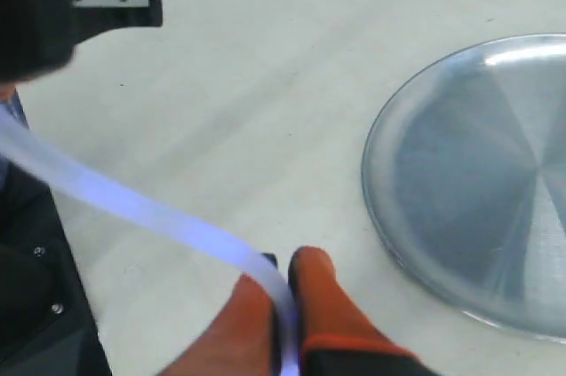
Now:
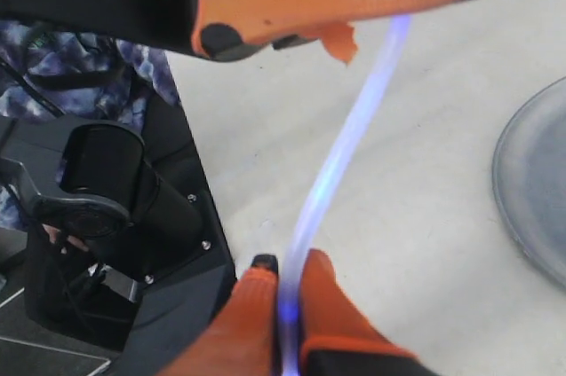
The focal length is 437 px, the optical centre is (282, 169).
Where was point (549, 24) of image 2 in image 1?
[405, 15]
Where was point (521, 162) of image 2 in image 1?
[389, 163]
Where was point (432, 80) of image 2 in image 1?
[298, 84]
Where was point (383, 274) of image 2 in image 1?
hidden
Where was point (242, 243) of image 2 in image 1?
[104, 297]
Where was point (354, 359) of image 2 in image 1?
on the gripper
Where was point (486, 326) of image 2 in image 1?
hidden
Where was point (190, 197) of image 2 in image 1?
[37, 250]
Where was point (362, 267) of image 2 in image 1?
hidden
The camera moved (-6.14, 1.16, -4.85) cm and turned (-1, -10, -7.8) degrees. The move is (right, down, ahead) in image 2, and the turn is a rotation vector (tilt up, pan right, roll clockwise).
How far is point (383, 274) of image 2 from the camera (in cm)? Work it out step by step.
Same point in image 1: hidden, so can't triangulate
Depth ≈ 39.3 cm
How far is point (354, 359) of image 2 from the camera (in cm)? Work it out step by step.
Same point in image 1: it moves with the camera, so can't triangulate
Depth ≈ 7.0 cm
